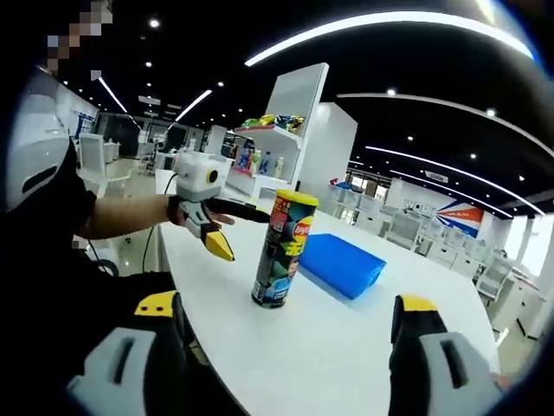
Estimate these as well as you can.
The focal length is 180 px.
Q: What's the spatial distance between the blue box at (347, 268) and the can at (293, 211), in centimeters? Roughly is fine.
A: 23
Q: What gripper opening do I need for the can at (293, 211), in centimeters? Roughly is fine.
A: 6
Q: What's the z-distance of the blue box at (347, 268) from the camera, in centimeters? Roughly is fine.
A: 39
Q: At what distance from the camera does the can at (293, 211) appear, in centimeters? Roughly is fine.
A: 25
